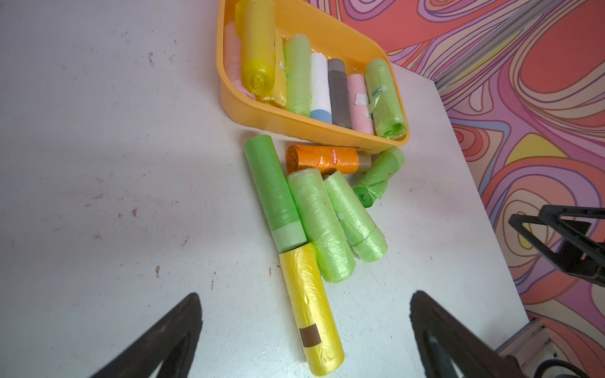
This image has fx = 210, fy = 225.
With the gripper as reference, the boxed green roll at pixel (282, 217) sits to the left.
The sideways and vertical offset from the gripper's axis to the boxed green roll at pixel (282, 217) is 0.026 meters to the left and 0.066 meters down.
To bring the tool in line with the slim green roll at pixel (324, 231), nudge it right.
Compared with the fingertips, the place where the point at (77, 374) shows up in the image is lower.
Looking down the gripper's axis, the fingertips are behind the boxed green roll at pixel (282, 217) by 0.159 meters.
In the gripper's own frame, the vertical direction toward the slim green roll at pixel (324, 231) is down.
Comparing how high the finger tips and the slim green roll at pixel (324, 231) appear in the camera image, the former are lower.
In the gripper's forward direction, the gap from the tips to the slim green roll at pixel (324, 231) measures 0.158 meters.
